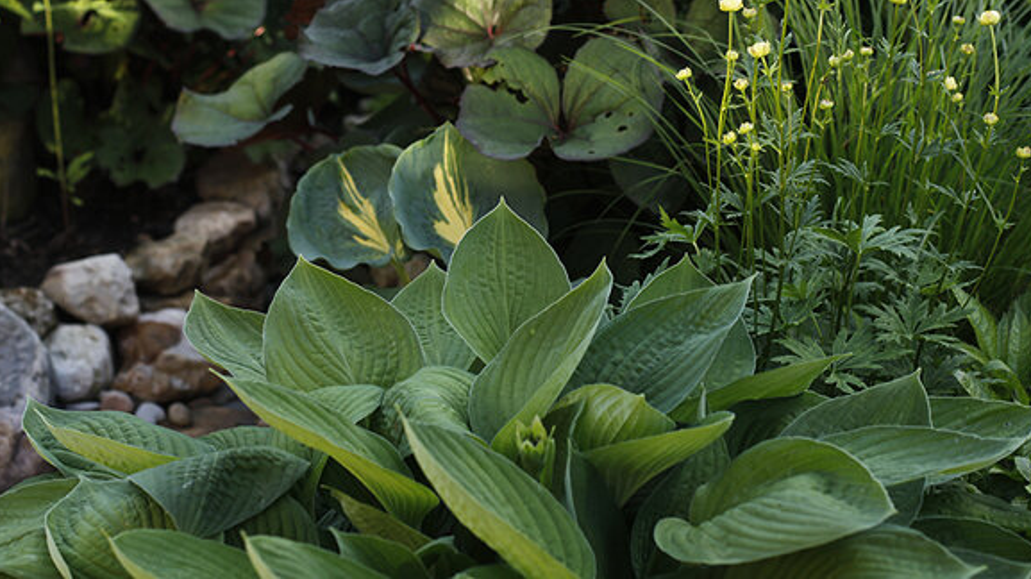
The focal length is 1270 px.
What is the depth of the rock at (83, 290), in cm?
304.3
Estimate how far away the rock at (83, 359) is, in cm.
294.3
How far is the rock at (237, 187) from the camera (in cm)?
353.3
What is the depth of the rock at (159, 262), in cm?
327.7
